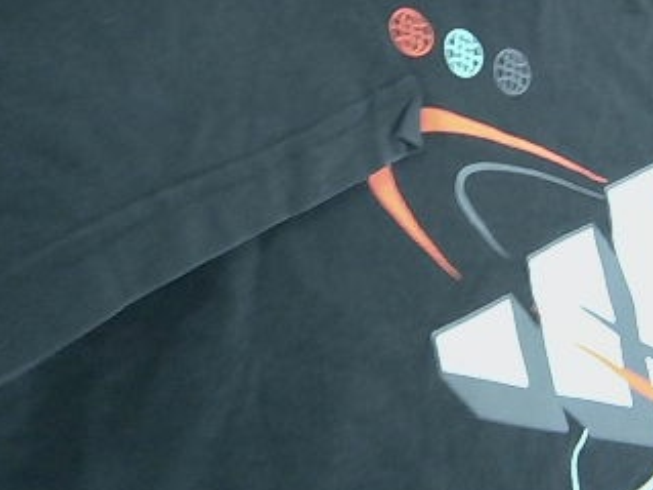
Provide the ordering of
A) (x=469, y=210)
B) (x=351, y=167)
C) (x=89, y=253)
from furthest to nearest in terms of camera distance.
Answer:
(x=469, y=210) → (x=351, y=167) → (x=89, y=253)

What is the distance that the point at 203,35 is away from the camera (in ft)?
0.920

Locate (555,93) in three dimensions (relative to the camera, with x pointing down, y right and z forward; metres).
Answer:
(-0.058, 0.088, 0.359)

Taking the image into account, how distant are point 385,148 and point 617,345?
0.125 m

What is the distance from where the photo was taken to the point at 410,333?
1.028 ft

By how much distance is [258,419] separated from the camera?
282 millimetres

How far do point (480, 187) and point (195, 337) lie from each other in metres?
0.119

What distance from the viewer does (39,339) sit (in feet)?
0.774

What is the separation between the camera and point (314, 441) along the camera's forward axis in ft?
0.954

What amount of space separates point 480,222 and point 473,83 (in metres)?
0.051

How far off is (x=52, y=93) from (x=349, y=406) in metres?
0.128

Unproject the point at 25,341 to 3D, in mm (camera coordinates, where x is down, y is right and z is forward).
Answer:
(23, -72, 234)

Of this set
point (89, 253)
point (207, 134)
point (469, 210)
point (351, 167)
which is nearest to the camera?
point (89, 253)

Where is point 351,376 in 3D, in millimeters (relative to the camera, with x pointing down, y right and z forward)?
(41, 8, 300)

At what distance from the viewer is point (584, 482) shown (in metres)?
0.344

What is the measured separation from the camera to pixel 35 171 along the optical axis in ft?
0.806

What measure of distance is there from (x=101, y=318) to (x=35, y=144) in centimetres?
4.7

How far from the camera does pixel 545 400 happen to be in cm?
33.9

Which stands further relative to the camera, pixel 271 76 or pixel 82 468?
pixel 271 76

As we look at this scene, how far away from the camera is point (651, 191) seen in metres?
0.380

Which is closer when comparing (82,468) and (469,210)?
(82,468)

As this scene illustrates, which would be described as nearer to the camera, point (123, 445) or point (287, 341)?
point (123, 445)
